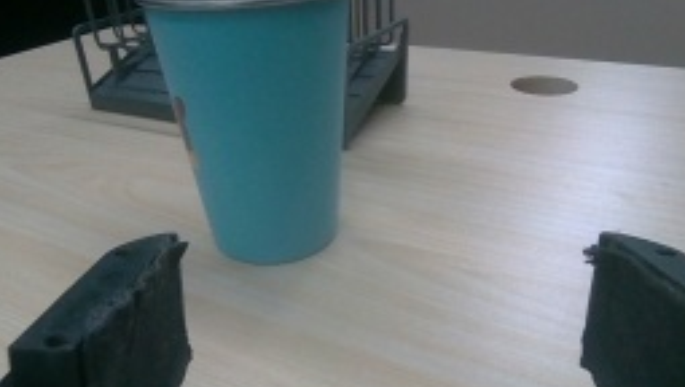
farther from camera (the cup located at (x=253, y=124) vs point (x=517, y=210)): point (x=517, y=210)
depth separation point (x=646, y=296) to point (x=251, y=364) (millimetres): 122
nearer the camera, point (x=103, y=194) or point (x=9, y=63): point (x=103, y=194)
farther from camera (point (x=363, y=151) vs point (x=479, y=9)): point (x=479, y=9)
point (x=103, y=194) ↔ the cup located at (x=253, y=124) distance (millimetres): 152
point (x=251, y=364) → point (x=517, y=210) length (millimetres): 158
